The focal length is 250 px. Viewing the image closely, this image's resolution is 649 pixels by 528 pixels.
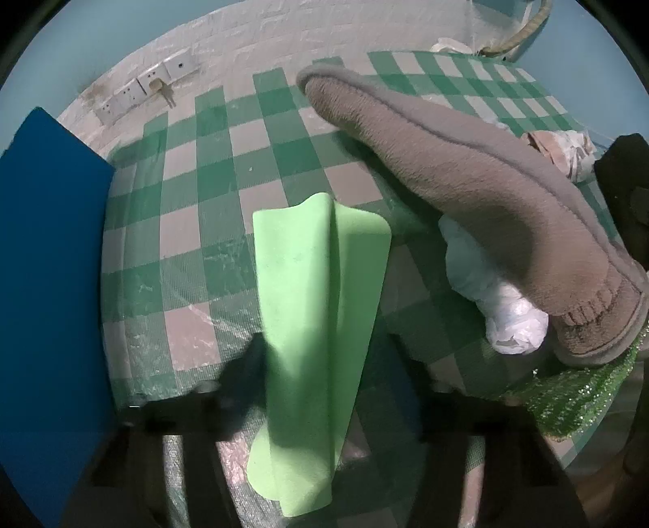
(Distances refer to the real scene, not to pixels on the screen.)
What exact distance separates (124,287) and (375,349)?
157 millimetres

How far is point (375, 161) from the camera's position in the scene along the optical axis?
162 millimetres

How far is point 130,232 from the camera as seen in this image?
0.136 meters

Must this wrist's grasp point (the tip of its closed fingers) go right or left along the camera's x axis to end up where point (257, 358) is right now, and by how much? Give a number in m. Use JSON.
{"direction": "left", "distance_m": 0.027}

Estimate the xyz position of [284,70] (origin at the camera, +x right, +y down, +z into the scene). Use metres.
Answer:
(-0.037, -0.194, 0.177)

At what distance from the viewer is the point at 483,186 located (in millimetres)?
69

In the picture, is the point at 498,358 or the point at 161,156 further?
the point at 161,156

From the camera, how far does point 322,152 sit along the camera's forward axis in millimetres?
164

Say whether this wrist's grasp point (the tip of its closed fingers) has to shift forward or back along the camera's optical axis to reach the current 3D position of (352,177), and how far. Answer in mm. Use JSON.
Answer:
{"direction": "forward", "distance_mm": 27}

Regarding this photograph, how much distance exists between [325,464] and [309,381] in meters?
0.046

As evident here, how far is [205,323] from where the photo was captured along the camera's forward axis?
0.124 meters

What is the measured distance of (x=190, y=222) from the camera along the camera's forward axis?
5.67 inches

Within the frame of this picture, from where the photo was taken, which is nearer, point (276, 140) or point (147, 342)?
point (147, 342)

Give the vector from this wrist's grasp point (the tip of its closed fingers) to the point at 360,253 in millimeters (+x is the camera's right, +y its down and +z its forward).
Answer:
(21, -46, 4)

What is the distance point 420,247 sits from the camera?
0.141m

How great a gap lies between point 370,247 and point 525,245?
0.277 feet

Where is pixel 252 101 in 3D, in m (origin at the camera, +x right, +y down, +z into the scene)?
(-0.062, -0.151, 0.174)

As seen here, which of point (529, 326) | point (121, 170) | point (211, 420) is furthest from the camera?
point (121, 170)

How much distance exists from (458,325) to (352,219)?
0.086 metres

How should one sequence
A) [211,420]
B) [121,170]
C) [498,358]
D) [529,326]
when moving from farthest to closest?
[121,170]
[498,358]
[529,326]
[211,420]

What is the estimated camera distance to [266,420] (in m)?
0.106

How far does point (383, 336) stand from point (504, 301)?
0.065m

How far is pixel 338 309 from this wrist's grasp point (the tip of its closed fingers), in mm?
19

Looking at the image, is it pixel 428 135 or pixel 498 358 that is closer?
pixel 428 135

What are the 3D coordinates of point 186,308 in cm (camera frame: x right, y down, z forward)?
(-7.7, 2.0, 12.6)

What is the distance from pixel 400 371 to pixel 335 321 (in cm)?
4.6

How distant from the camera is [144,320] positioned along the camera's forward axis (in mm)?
119
